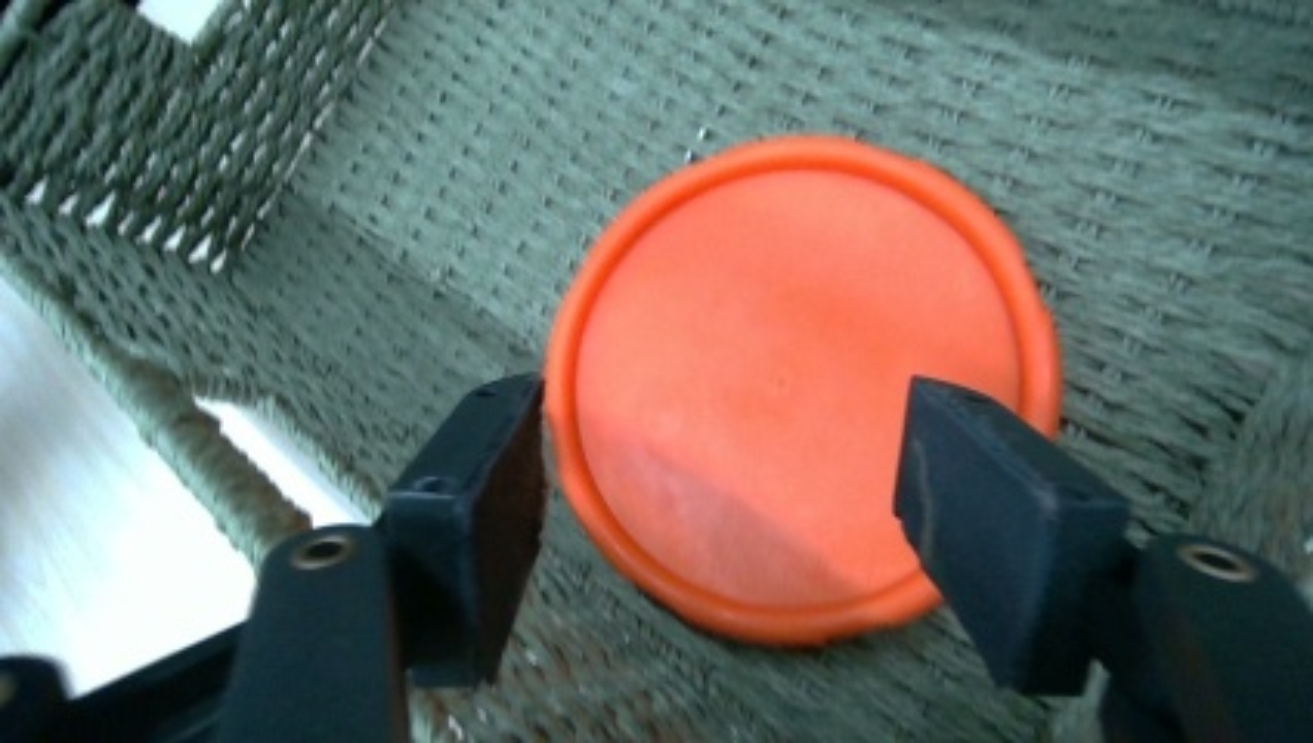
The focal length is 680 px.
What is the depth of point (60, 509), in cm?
35.3
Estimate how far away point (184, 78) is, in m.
0.273
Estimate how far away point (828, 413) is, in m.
0.197
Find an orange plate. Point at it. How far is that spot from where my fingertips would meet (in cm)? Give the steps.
Where the fingertips would meet: pixel (708, 410), depth ≈ 11.2 cm
Orange plate: pixel (809, 273), depth ≈ 20.7 cm
Forward = object depth − fingertip depth = 20.7 − 11.2 = 9.5 cm
Right of the fingertips ≈ 3.8 cm
Down from the fingertips ≈ -3.6 cm
Distance = √(forward² + right² + down²) = √(9.5² + 3.8² + (-3.6)²) = 10.8 cm
